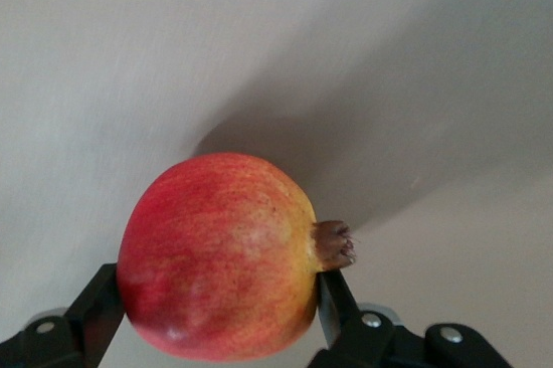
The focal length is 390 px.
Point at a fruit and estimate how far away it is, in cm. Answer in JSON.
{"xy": [224, 246], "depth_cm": 12.3}
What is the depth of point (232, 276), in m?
0.12
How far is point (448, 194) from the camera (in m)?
0.17
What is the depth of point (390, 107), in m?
0.17
